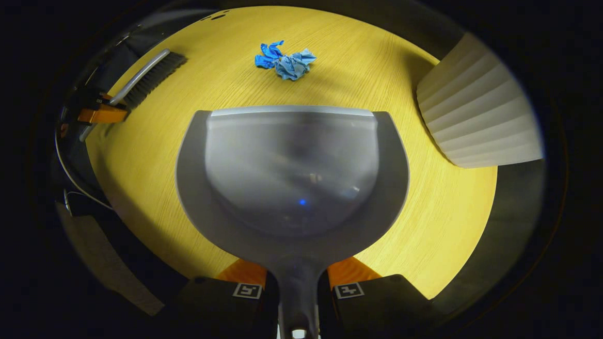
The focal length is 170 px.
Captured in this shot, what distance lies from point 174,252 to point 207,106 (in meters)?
0.215

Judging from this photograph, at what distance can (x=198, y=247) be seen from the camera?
14.1 centimetres

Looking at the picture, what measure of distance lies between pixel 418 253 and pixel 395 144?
0.556ft

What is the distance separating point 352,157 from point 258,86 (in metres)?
0.143

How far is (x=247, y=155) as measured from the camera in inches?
5.85

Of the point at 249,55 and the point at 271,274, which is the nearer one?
the point at 271,274

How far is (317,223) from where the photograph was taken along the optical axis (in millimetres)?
144

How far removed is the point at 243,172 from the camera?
0.146 m

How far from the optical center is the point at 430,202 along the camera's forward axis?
0.534ft

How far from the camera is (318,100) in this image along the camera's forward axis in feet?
0.558

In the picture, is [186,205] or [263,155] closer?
[186,205]

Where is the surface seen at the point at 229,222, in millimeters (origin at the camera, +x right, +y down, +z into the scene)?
(-63, 53, 129)

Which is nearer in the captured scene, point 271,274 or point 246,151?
point 271,274

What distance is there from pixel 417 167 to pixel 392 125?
7.4 cm

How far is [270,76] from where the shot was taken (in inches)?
6.81

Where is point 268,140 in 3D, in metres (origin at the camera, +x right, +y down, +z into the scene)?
(-0.031, -0.032, 0.152)

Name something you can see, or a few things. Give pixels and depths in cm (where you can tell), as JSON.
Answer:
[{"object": "white ribbed garbage bin", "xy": [480, 118]}, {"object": "broom", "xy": [146, 79]}, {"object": "grey dustpan", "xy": [292, 177], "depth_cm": 14.9}, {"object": "crumpled blue trash", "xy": [286, 62], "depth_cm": 15.3}]

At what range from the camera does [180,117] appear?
6.34 inches
